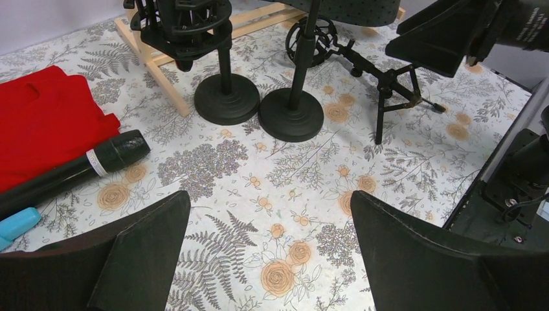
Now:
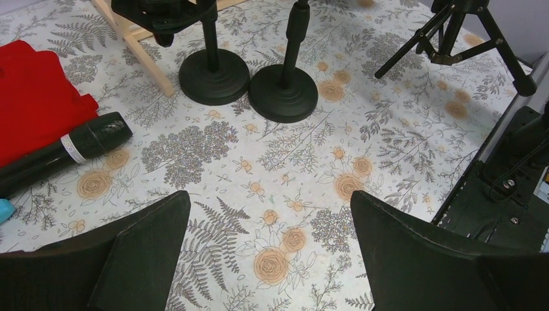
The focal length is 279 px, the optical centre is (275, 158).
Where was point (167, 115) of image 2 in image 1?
[182, 134]
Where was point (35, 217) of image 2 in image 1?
[58, 225]
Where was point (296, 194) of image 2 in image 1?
[302, 209]
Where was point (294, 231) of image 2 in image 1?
[300, 245]
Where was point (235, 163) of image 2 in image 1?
[244, 179]
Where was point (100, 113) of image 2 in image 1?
[121, 130]
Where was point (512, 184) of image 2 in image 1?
[514, 203]
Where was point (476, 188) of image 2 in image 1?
[478, 206]
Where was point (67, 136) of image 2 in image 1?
[92, 151]
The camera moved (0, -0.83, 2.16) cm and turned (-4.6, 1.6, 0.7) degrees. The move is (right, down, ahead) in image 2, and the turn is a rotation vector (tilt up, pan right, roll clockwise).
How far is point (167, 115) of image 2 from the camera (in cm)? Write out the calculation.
Match in image 1: (182, 134)
Lens distortion: small
With the camera's turn undone = (182, 134) rotated by (4.6, -1.6, -0.7) degrees = (172, 112)
Disparity in x = 172 - 167 = 5 px, too small to triangulate
Depth ≈ 39.9 cm
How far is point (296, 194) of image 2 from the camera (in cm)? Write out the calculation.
Match in image 1: (302, 209)
Lens distortion: small
With the camera's turn undone = (302, 209) rotated by (4.6, -1.6, -0.7) degrees = (294, 186)
Disparity in y = 186 - 194 = -8 px, too small to triangulate
Depth ≈ 36.4 cm
